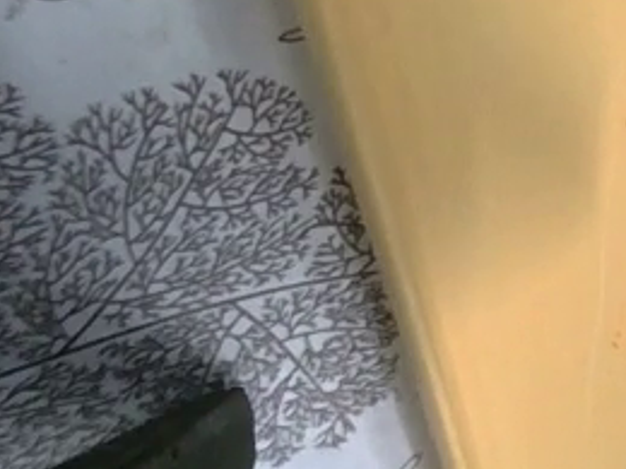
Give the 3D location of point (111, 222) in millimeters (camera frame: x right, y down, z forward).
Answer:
(-23, -1, 130)

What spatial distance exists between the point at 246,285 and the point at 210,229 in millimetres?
12

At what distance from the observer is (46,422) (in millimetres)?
142

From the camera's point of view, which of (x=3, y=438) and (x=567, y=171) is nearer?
(x=3, y=438)

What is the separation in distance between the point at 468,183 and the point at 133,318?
51 mm

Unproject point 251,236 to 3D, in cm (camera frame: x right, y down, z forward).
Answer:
(-0.7, 0.0, 14.2)

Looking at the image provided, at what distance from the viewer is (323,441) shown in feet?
0.561

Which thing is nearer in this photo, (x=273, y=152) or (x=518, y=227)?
(x=273, y=152)

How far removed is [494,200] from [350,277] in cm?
2.5

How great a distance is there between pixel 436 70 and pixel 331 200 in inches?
0.90

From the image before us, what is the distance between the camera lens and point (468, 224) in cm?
15.7

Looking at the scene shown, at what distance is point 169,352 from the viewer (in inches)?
5.73

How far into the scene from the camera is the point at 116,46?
11.9 cm

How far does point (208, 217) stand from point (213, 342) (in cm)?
2.1

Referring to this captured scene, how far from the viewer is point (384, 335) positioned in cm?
16.5

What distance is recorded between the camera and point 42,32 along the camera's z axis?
114 mm

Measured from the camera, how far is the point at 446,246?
0.517 ft

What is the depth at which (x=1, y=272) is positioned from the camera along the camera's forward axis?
0.416ft

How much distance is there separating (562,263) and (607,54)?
3.9 cm

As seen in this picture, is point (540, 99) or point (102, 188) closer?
point (102, 188)

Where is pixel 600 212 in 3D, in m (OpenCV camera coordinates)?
(0.049, -0.004, 0.172)
